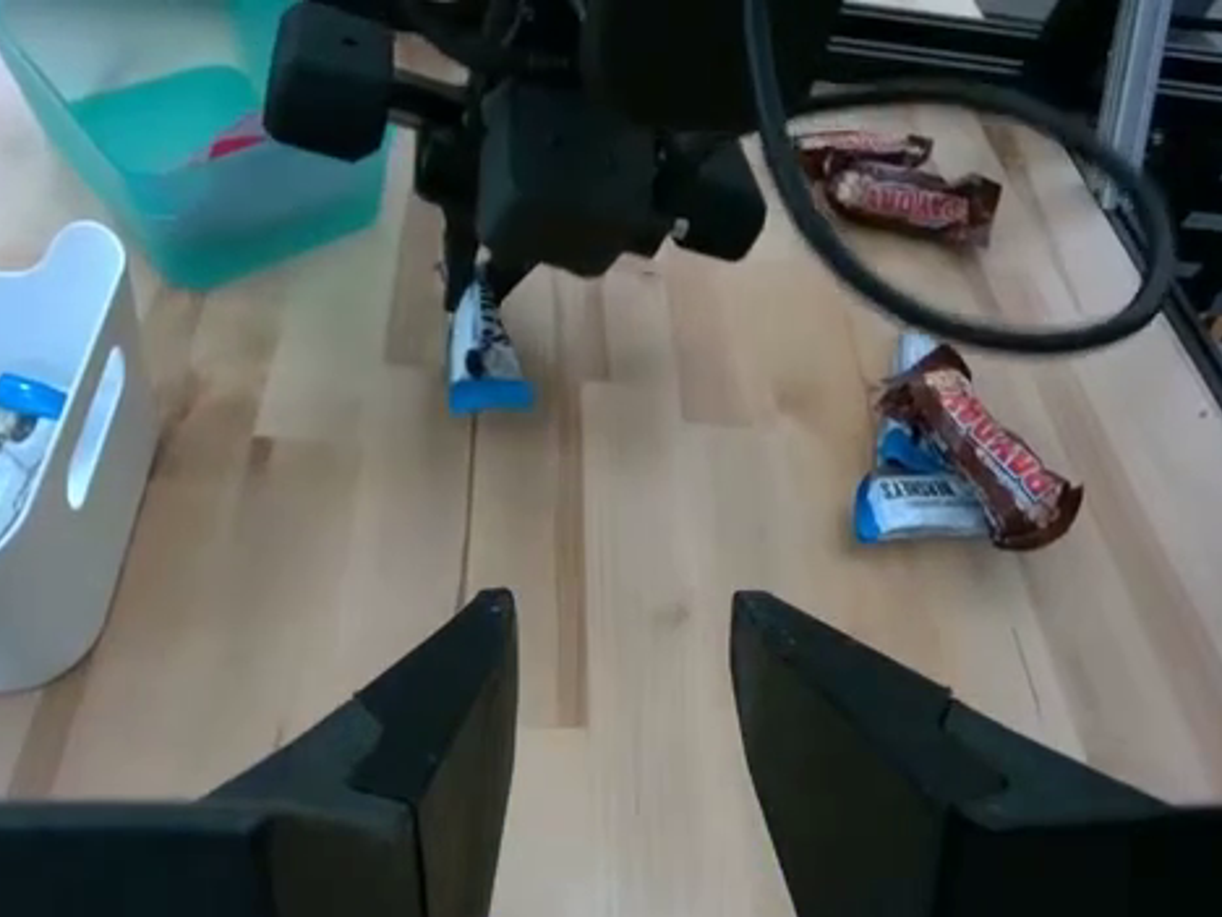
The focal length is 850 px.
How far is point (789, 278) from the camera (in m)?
0.429
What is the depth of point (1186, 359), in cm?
43.1
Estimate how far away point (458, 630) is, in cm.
9.1
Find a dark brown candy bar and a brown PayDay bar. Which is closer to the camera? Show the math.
Dark brown candy bar: at (894, 197), depth ≈ 44.9 cm
Brown PayDay bar: at (1027, 497), depth ≈ 31.9 cm
Compare the depths: 31.9 < 44.9
Closer to the camera: brown PayDay bar
